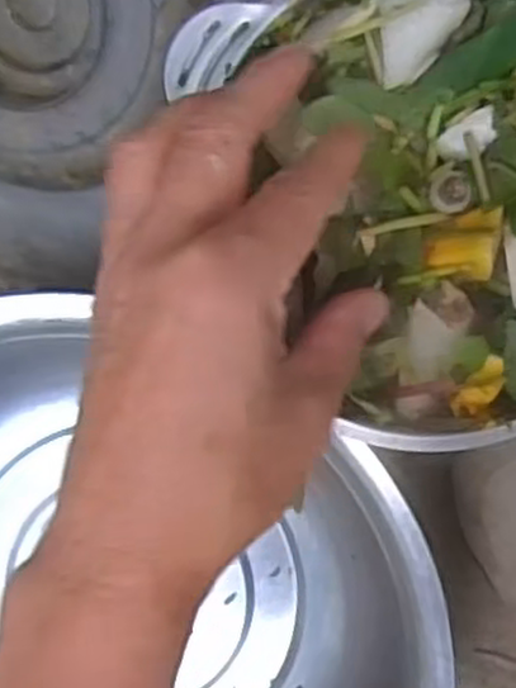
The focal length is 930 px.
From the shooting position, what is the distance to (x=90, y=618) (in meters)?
0.23

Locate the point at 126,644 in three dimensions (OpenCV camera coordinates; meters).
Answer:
(-0.032, 0.074, 0.228)

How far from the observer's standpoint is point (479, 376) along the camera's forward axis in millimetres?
323

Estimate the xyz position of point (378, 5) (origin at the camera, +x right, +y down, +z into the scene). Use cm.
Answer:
(4.1, -11.4, 31.6)

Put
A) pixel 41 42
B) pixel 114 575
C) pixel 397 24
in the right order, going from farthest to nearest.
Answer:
pixel 41 42
pixel 397 24
pixel 114 575

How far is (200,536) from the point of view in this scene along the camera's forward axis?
235 mm

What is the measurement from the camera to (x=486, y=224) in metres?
0.32

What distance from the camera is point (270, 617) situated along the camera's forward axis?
21.35 inches

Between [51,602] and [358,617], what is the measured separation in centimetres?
28.2

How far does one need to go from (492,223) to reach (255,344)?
0.12m

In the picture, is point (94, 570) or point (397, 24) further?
point (397, 24)

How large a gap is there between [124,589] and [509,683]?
1.243 ft

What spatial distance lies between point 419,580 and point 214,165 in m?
0.23

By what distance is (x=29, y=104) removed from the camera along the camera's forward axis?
1.331ft

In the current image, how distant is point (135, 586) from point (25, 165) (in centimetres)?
24.2

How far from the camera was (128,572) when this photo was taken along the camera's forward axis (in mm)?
231

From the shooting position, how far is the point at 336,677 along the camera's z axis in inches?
20.10

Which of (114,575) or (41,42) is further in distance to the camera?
(41,42)

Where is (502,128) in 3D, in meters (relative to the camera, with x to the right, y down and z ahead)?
(0.084, -0.074, 0.317)

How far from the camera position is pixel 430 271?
32.6cm

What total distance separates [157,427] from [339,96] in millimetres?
141

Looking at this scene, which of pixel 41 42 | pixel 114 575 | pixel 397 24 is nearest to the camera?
pixel 114 575
